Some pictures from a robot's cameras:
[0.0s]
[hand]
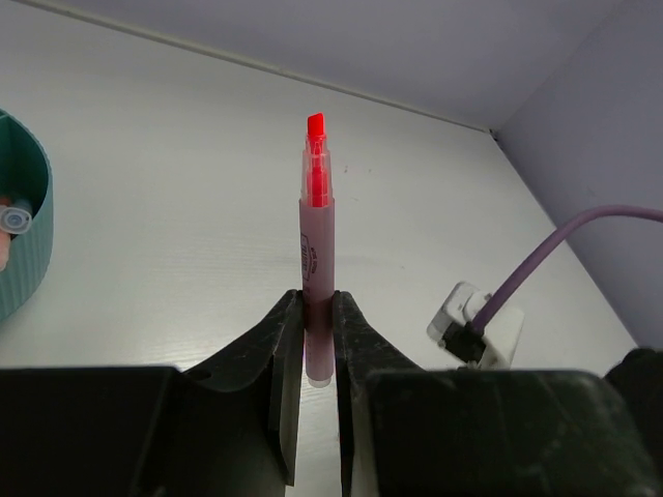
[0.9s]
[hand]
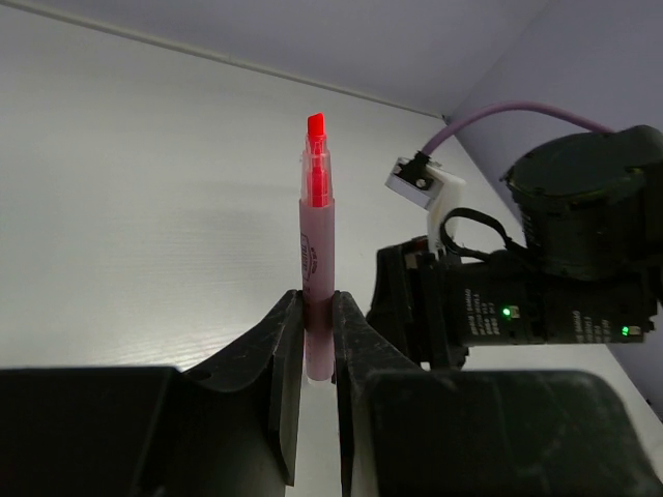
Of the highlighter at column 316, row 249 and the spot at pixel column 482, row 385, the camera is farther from the highlighter at column 316, row 249.
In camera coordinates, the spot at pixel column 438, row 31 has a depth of seven hundred forty-eight millimetres.
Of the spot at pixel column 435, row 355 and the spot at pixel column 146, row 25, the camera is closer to the spot at pixel column 435, row 355.
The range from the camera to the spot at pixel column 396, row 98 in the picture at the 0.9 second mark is eight hundred fifty-three millimetres.
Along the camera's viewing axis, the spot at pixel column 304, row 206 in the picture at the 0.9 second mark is one hundred twenty-three millimetres out.
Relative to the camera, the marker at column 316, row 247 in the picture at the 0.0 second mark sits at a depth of one hundred twenty-eight millimetres.
